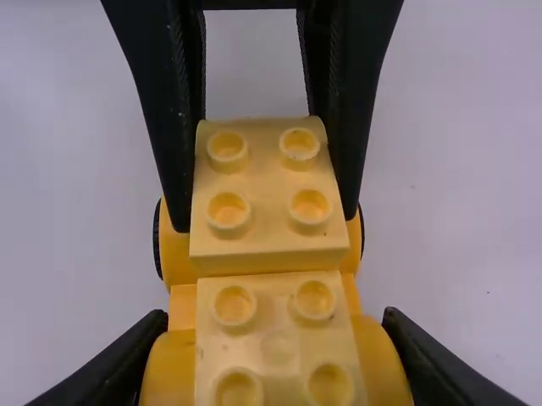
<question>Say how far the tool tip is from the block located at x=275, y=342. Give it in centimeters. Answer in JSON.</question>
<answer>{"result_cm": 3.3}</answer>
